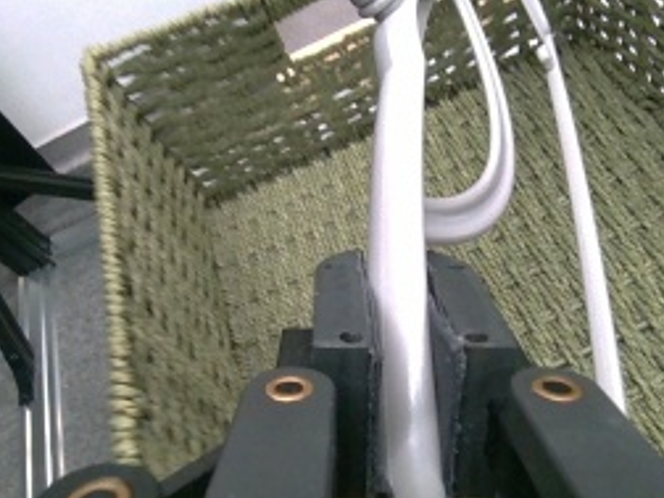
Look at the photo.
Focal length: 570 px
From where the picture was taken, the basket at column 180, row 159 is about 32.8 cm away.
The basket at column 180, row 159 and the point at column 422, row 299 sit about 26.2 cm from each other.
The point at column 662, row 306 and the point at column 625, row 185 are 6.7 cm apart.
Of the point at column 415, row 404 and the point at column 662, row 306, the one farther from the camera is the point at column 662, row 306.
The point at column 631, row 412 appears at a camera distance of 22.5 cm.
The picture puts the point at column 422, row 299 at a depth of 9.4 cm.
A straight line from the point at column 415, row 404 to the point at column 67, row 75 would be 145.0 cm long.
